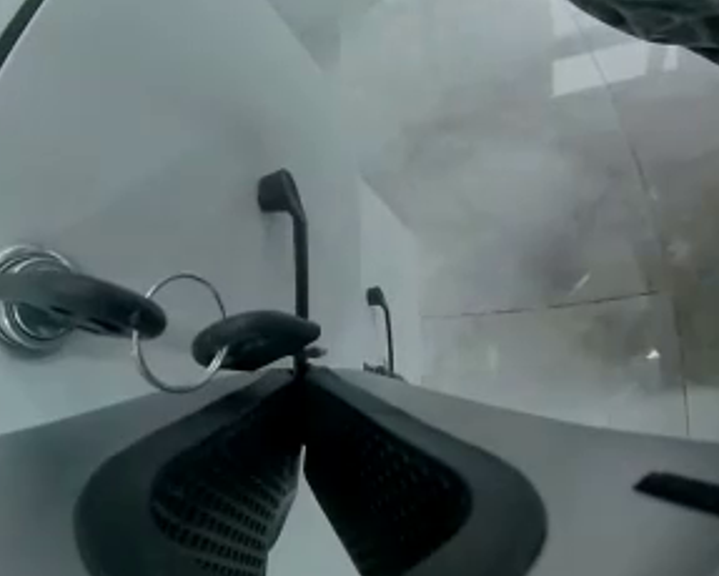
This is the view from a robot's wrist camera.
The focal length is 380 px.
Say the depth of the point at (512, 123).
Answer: 47.4 centimetres
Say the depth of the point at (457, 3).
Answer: 54.3 centimetres
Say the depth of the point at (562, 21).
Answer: 45.8 centimetres
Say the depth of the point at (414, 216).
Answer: 51.5 centimetres
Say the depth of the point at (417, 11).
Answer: 57.7 centimetres
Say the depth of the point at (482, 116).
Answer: 49.4 centimetres
